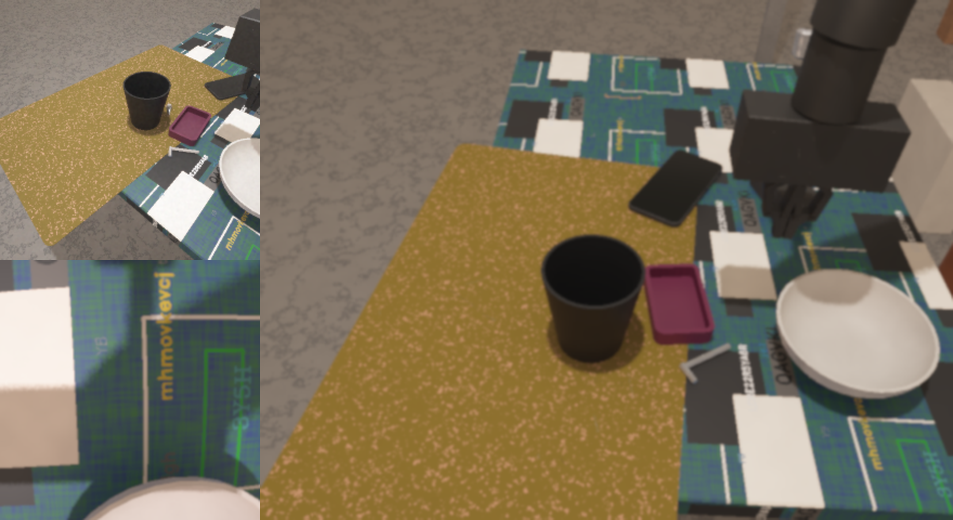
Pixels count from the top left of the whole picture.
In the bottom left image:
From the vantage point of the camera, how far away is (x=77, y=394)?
22.7 cm

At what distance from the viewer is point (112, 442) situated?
236mm

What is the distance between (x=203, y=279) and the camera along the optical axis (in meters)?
0.227

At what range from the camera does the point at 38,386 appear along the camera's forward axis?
223 millimetres

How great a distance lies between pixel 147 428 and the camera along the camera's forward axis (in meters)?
0.238

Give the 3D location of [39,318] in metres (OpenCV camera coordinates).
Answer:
(-0.050, -0.040, 0.216)

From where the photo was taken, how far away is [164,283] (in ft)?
0.735

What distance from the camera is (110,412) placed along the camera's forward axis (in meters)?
0.233

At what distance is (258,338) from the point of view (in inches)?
9.44

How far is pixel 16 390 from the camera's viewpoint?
22.1 centimetres
